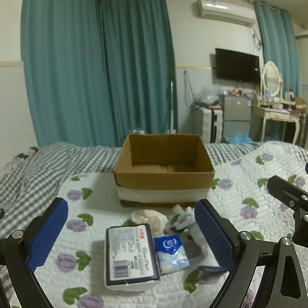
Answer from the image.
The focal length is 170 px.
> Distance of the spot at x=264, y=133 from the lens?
1859 millimeters
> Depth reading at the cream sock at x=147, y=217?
331 millimeters
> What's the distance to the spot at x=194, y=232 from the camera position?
282 millimeters
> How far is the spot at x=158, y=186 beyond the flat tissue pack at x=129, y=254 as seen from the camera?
121 millimeters
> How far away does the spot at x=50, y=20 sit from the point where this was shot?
700 millimeters
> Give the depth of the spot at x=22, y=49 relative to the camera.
512 millimeters
